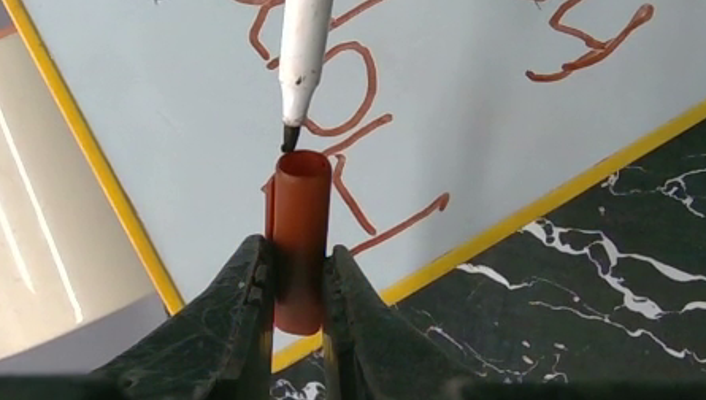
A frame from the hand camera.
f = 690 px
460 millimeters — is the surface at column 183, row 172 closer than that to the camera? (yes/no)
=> yes
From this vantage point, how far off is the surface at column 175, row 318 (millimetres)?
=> about 94 millimeters
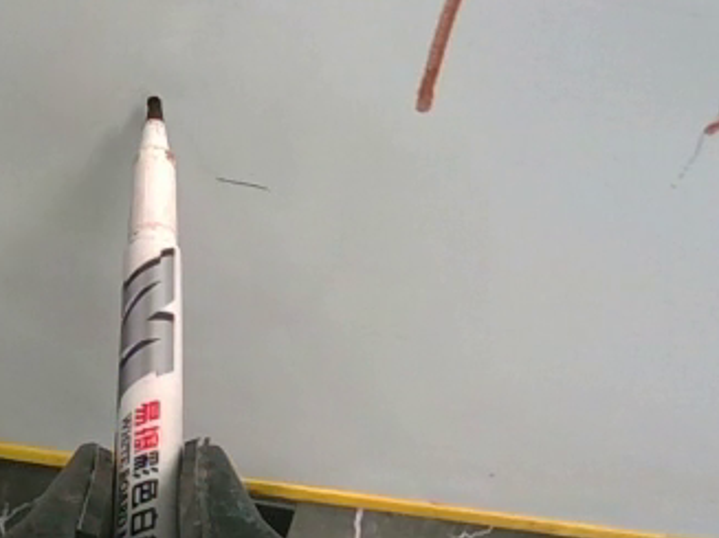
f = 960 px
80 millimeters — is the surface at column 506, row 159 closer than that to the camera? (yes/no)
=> no
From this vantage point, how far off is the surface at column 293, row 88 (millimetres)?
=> about 189 millimeters
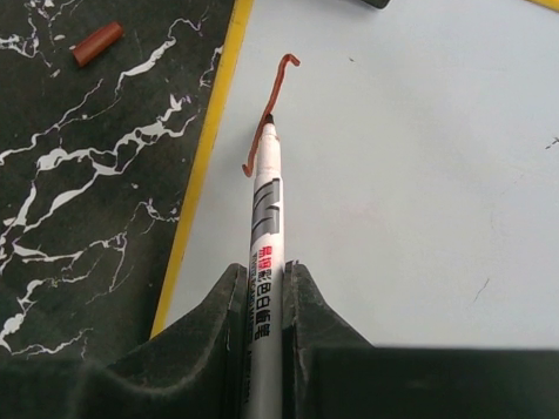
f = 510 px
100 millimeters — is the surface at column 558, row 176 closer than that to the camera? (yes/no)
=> no
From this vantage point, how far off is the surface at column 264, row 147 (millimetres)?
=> about 180 millimeters
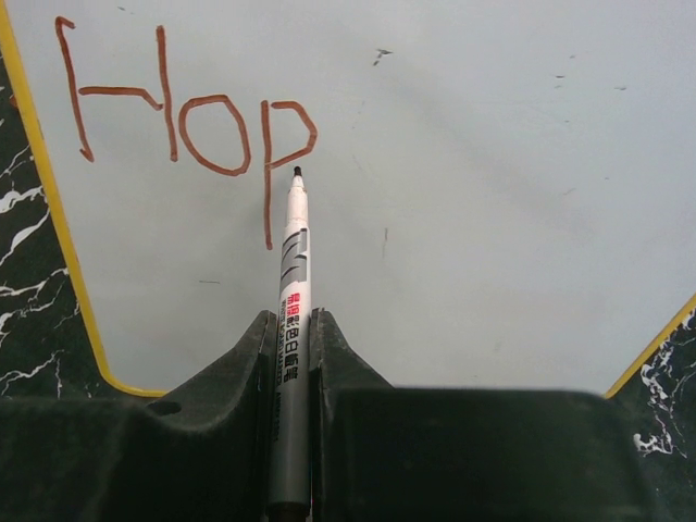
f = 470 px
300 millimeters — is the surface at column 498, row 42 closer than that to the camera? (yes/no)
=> yes
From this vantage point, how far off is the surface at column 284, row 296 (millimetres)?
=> about 147 millimeters
